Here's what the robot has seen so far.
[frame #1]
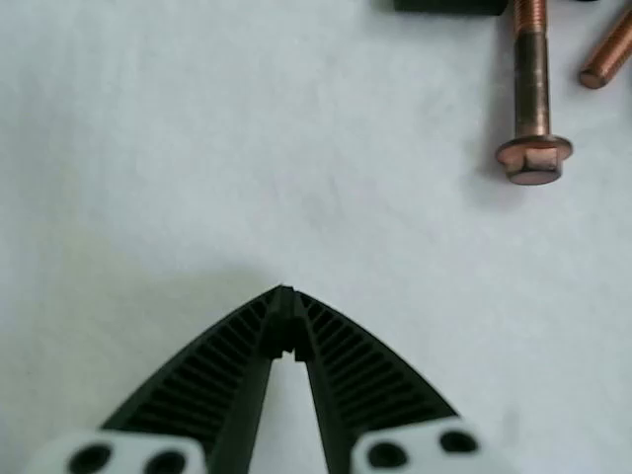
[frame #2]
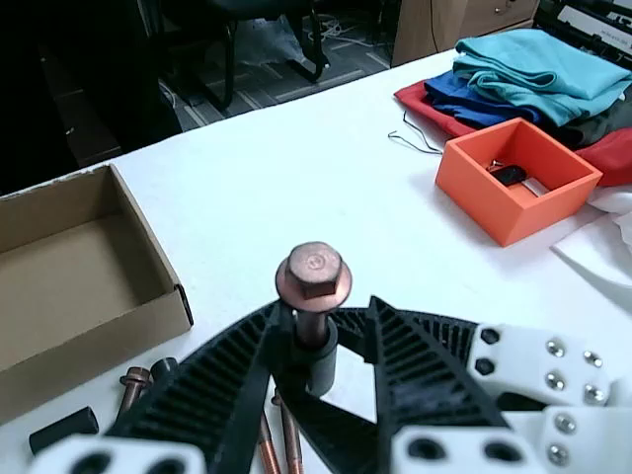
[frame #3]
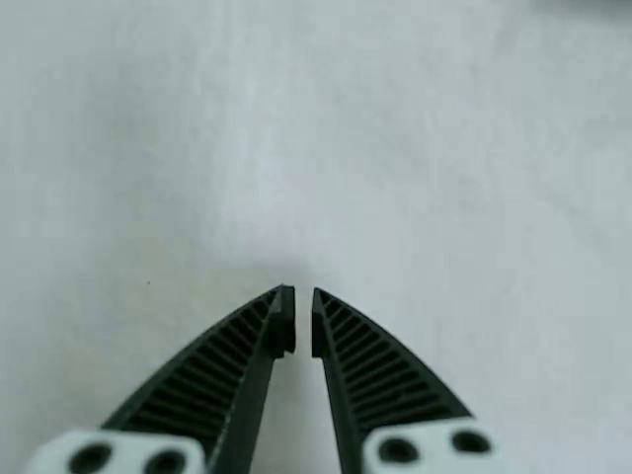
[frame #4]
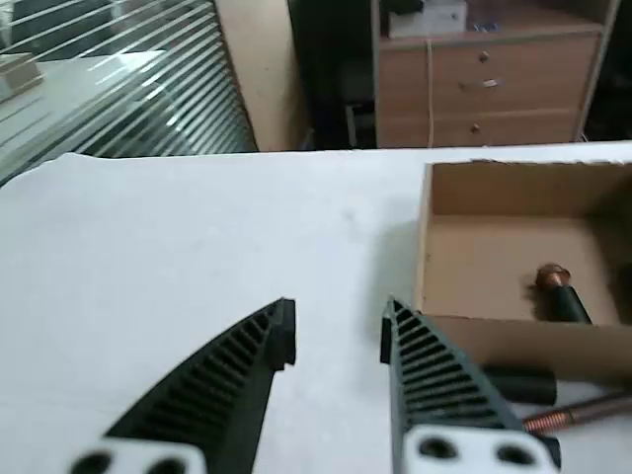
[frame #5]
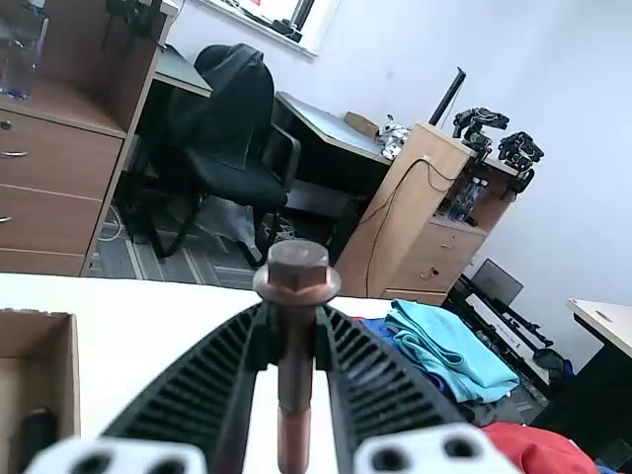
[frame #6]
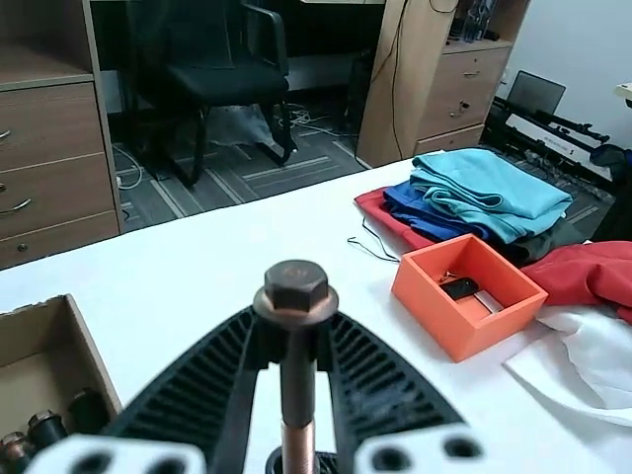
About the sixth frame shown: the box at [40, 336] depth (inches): 14
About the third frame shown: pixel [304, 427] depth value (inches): 5
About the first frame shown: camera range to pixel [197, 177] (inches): 6
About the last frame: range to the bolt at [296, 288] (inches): 5
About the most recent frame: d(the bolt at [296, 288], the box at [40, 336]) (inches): 13
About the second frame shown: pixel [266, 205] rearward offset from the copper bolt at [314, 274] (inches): 13
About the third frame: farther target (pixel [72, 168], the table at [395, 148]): pixel [72, 168]
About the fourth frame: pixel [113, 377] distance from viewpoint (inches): 11
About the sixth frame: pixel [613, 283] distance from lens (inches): 16
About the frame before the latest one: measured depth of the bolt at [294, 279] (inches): 5
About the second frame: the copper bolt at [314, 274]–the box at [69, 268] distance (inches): 14
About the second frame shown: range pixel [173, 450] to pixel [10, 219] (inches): 15
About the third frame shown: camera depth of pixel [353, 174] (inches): 6
